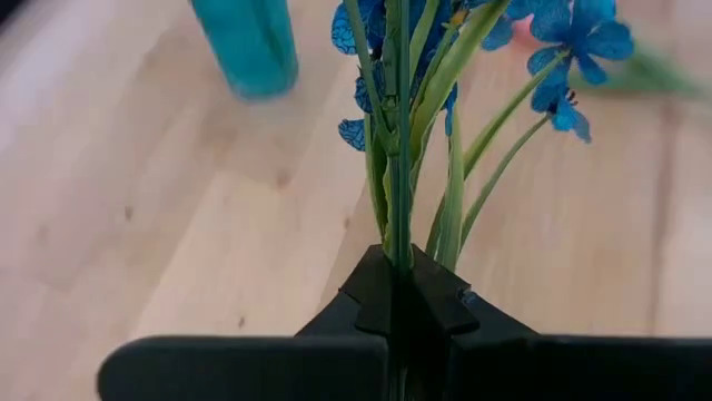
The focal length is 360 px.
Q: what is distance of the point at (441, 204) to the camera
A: The camera is 9.1 inches from the point at (441, 204).
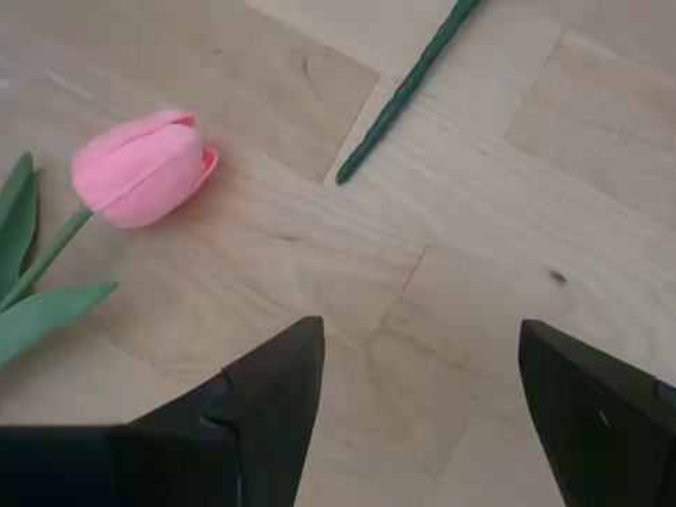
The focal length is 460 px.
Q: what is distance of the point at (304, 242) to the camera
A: The camera is 6.8 inches from the point at (304, 242).
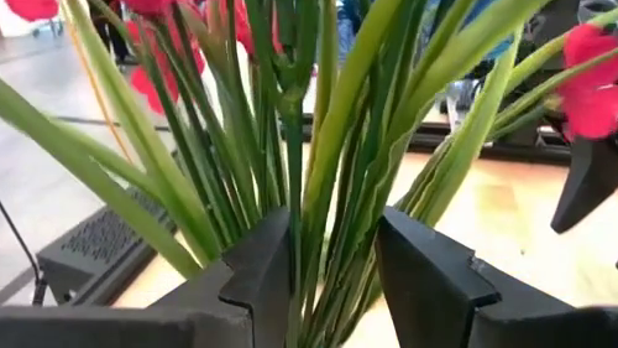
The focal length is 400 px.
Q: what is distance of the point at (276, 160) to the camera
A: The camera is 4.0 inches from the point at (276, 160).
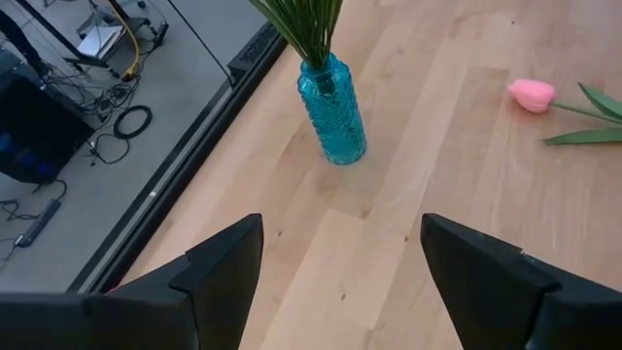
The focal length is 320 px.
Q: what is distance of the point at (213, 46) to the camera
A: The camera is 101.2 inches from the point at (213, 46).
